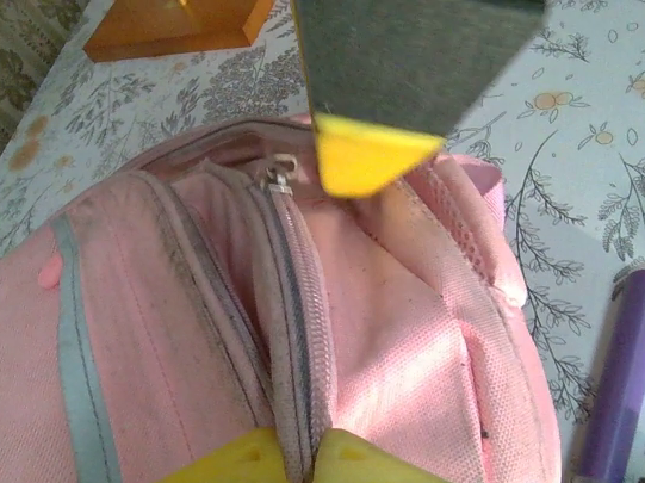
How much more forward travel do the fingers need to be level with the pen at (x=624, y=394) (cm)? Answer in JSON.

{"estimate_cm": 8}

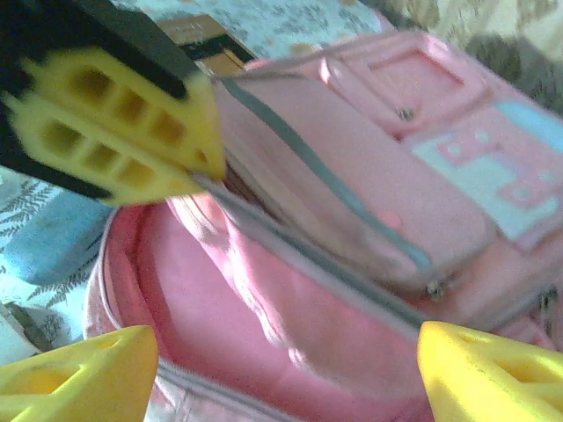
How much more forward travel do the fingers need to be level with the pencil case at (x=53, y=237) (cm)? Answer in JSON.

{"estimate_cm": 17}

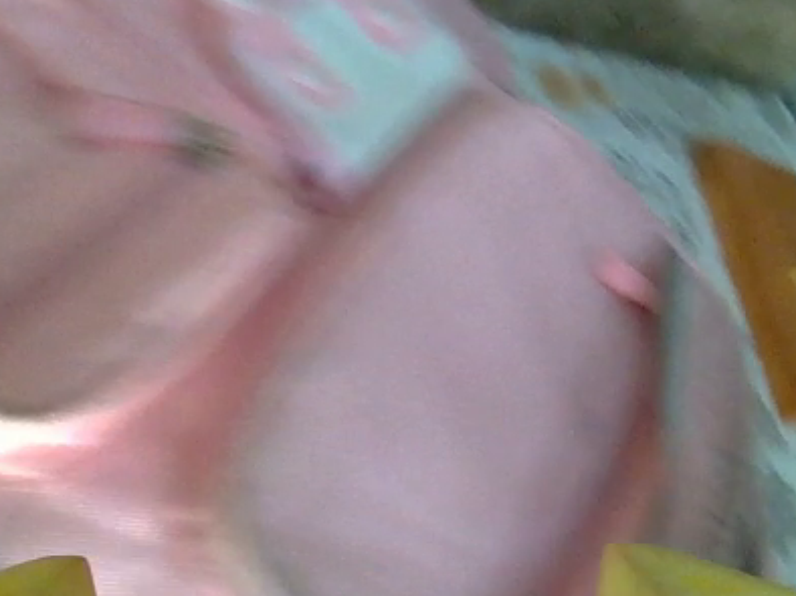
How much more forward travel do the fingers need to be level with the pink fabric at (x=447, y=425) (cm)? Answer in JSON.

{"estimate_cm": 11}

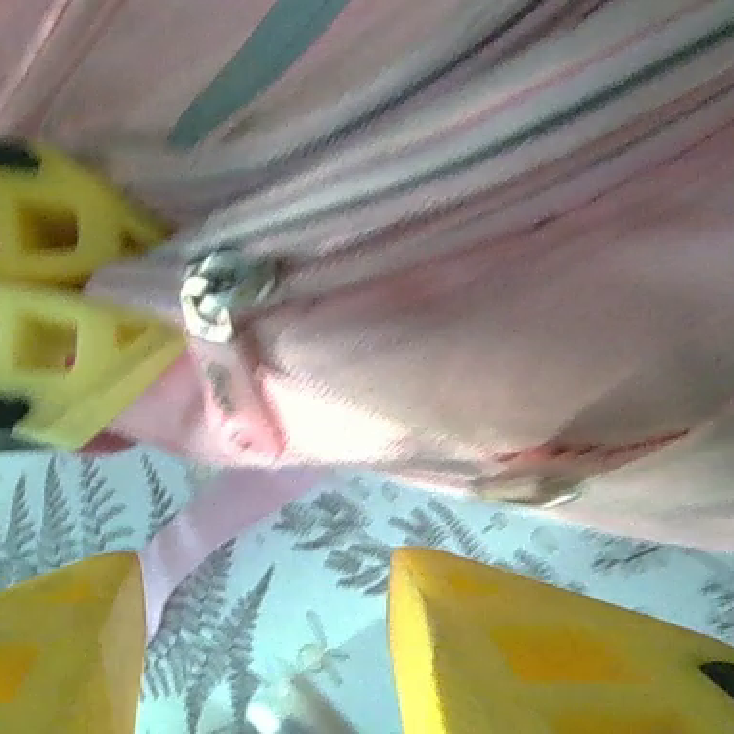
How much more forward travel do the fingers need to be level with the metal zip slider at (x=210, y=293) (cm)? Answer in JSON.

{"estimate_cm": 3}

